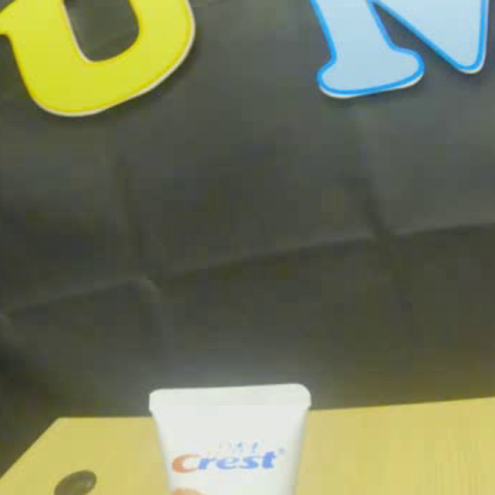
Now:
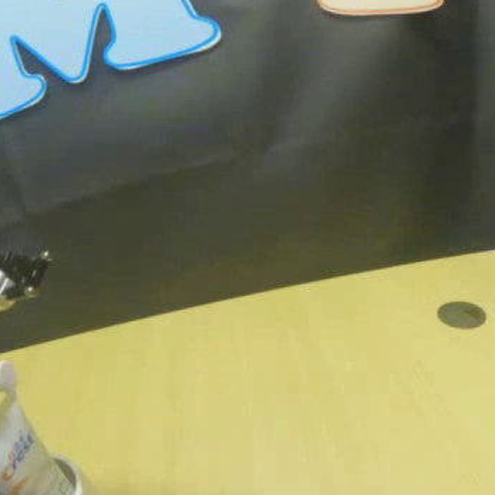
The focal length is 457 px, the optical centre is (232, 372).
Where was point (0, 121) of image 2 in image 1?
[354, 99]
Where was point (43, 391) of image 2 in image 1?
[422, 491]
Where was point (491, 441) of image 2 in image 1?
out of view
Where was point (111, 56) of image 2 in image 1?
out of view
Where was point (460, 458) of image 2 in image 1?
out of view
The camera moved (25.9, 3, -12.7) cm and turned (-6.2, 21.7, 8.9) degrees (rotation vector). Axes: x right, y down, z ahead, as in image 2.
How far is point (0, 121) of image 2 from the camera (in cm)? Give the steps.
Match in image 1: (354, 99)
Lens distortion: too large to triangulate
Depth by eye ~ 49.2 cm
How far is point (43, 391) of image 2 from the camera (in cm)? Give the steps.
Match in image 1: (422, 491)
Lens distortion: too large to triangulate
Depth by eye ~ 52.0 cm
